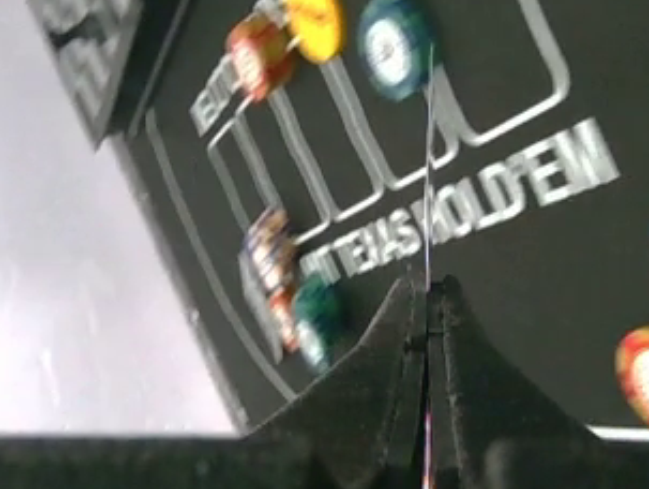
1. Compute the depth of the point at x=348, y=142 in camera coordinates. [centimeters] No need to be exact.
Roughly 43 cm
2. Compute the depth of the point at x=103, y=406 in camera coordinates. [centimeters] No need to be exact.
Roughly 94 cm
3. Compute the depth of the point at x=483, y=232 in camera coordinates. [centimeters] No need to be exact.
Roughly 35 cm
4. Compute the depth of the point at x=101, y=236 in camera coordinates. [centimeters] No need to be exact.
Roughly 96 cm
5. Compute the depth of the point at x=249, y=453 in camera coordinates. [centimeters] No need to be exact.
Roughly 3 cm
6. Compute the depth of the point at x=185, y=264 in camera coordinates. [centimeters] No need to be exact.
Roughly 85 cm
